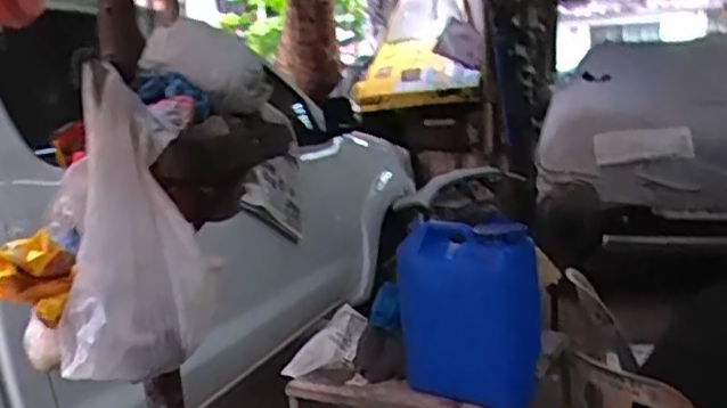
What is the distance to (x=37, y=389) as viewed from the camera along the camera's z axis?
5.036ft

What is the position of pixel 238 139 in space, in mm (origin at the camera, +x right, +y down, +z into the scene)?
(-182, -94, 1053)

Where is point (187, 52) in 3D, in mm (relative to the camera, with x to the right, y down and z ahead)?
(-264, -227, 1082)

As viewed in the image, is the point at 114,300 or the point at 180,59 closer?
the point at 114,300

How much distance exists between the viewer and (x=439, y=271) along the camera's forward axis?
1729mm

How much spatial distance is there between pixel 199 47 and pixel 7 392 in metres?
0.885

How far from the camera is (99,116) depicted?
36.41 inches

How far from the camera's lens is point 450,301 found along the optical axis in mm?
1769

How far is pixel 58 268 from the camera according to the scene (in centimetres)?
92.7

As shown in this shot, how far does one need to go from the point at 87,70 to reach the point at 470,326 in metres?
1.165

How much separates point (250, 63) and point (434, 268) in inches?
31.47

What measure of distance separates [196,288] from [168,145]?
186mm

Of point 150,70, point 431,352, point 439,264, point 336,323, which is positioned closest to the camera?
point 150,70

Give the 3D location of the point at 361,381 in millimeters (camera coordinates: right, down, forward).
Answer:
(-5, 477, 1940)

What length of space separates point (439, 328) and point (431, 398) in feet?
0.568

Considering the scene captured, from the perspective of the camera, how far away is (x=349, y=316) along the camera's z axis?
2218 mm

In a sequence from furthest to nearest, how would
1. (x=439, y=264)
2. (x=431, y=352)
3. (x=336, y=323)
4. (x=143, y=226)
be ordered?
(x=336, y=323)
(x=431, y=352)
(x=439, y=264)
(x=143, y=226)

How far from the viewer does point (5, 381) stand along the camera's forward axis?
4.858 ft

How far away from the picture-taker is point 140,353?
36.45 inches

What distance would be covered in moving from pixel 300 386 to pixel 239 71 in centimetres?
108.2

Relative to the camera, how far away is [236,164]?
3.496ft

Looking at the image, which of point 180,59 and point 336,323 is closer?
point 180,59
